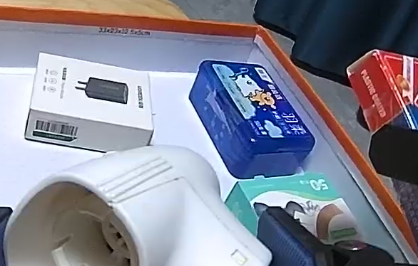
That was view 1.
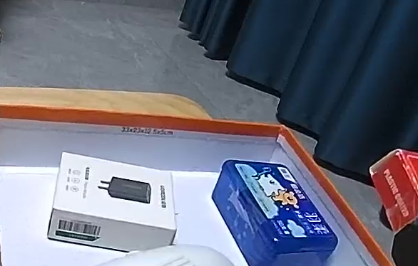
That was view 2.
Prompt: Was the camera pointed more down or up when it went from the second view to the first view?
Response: down

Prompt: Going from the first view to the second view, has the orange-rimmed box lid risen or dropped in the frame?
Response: dropped

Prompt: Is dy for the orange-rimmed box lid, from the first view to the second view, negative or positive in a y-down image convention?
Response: positive

